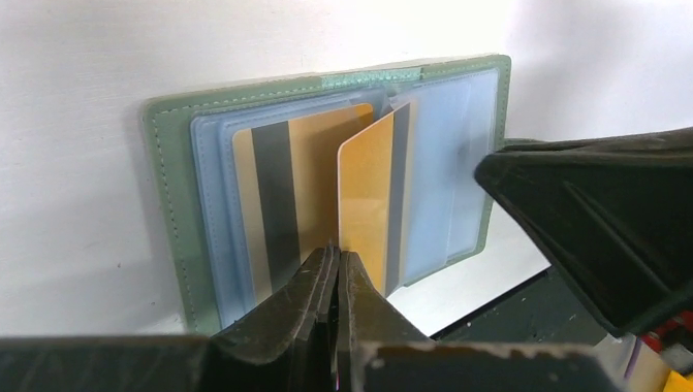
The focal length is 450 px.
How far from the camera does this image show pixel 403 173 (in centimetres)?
17.6

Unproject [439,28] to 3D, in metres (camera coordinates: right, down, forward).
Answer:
(0.036, -0.065, 0.175)

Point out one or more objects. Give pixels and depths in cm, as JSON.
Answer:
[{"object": "white worktop", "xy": [35, 69], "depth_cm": 10.7}, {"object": "gold card", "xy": [366, 188], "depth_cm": 15.5}, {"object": "card holder", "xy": [168, 224], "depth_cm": 13.9}]

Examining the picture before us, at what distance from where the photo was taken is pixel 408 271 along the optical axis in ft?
0.67

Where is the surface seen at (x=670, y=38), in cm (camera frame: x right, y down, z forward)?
(21.6, -10.5, 29.5)

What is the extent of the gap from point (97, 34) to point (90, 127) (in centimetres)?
2.3

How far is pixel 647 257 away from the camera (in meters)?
0.15

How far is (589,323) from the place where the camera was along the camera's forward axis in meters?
0.40

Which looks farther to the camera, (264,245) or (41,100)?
(264,245)

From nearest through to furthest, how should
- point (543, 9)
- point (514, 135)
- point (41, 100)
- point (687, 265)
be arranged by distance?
point (41, 100) → point (687, 265) → point (543, 9) → point (514, 135)

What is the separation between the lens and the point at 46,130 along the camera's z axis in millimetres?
112

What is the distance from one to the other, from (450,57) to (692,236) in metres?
0.11

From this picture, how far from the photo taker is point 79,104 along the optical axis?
0.376 feet

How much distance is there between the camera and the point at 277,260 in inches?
6.48

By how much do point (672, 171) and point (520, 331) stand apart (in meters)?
0.21

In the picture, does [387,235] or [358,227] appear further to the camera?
[387,235]

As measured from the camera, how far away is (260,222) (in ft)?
0.51

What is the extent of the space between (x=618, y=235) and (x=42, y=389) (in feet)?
0.54
